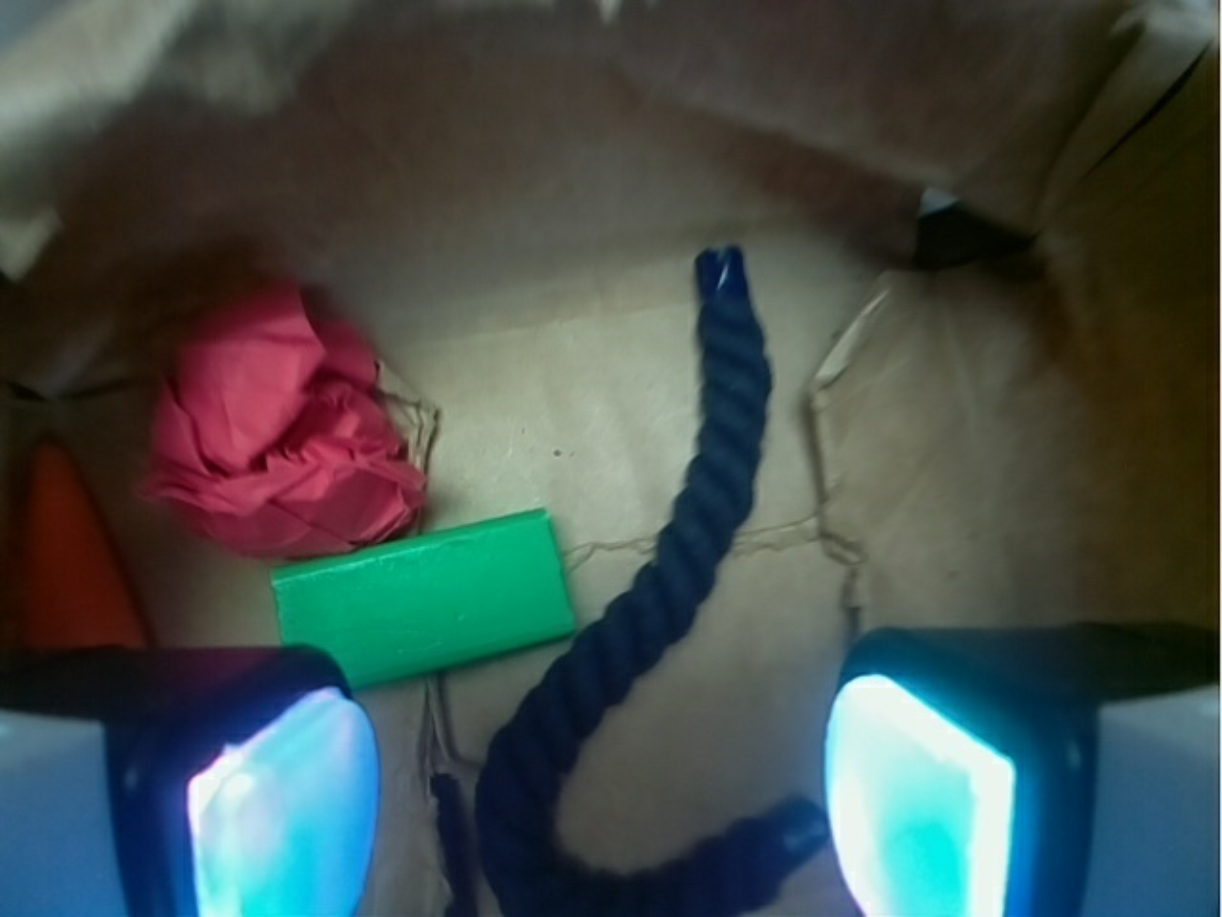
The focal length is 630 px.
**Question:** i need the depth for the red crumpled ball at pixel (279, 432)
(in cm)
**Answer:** The camera is 11.6cm from the red crumpled ball at pixel (279, 432).

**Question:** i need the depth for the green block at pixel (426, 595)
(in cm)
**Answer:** The camera is 13.7cm from the green block at pixel (426, 595).

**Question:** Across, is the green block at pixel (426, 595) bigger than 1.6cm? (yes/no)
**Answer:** Yes

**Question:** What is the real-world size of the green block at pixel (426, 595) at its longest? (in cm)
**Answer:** 6.2cm, roughly.

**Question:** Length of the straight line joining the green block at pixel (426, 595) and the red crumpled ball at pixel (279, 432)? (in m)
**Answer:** Close to 0.046m.

